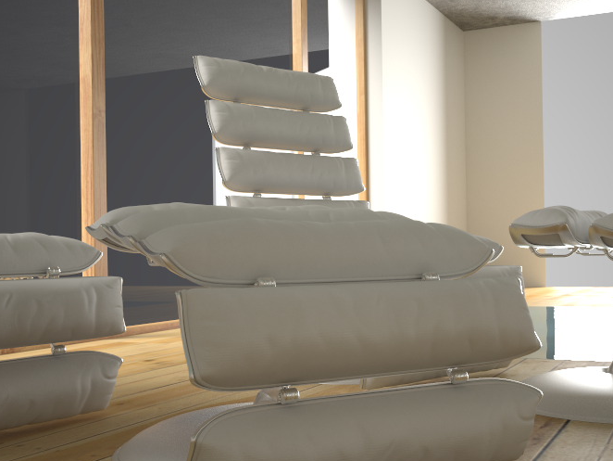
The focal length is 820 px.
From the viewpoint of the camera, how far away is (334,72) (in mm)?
5599

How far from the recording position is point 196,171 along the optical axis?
413 centimetres

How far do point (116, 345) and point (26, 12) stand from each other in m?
1.31

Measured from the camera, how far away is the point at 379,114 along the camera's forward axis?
5.98 metres

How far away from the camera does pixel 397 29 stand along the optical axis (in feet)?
20.6

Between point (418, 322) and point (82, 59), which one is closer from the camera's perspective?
point (418, 322)

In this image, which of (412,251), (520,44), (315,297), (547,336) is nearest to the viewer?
(315,297)

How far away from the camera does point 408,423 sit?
1121mm

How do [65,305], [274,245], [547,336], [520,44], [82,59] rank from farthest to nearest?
[520,44], [82,59], [547,336], [65,305], [274,245]

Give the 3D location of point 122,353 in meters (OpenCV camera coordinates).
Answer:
(-0.65, 0.44, 2.92)

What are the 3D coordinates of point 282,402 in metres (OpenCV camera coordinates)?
(-0.03, 0.22, 1.07)

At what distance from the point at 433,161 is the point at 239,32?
2.89 m

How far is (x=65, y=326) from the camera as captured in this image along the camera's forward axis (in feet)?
5.32

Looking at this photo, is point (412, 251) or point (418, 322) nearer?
point (418, 322)

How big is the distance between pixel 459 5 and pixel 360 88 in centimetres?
165

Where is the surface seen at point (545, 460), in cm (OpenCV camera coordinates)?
(39, 37, 131)

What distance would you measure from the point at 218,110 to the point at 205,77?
126 millimetres

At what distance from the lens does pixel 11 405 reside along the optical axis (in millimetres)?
1554

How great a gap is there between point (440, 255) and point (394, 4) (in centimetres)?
526

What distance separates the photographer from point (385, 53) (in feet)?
19.8

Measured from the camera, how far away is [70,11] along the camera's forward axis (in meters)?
3.38

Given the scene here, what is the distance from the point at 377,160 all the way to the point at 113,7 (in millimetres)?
2762

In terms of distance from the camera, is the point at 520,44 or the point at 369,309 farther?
the point at 520,44
